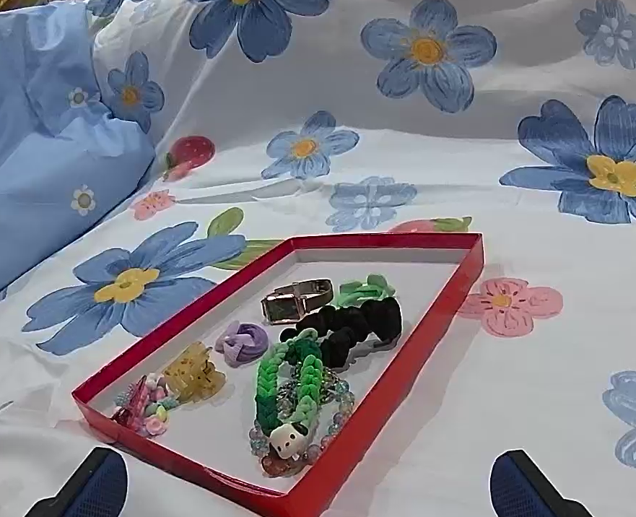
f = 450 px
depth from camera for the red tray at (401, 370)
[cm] Roughly 23.8 centimeters.
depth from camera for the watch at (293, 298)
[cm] Roughly 35.9 centimeters.
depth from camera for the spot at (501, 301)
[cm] Roughly 31.4 centimeters.
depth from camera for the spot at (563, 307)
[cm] Roughly 28.6 centimeters.
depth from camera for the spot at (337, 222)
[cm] Roughly 54.2 centimeters.
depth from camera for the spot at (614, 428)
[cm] Roughly 18.2 centimeters.
